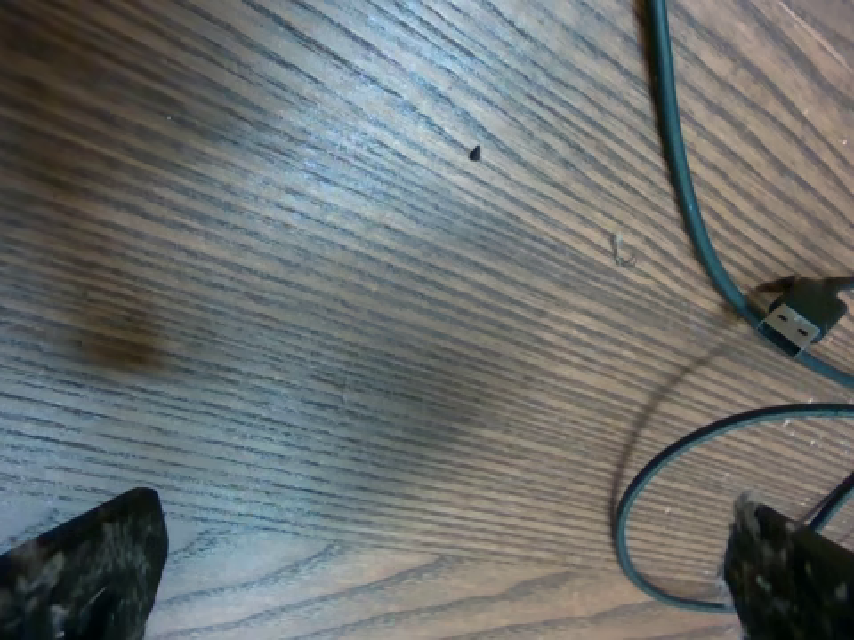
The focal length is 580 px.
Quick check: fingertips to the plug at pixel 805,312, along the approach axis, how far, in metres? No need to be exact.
Ignoring sideways offset, the plug at pixel 805,312 is ahead of the fingertips along the gripper's pointing direction by 0.07 metres.
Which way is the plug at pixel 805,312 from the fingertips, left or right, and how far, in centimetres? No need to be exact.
The left-right offset of the plug at pixel 805,312 with respect to the end effector is 10 centimetres right.
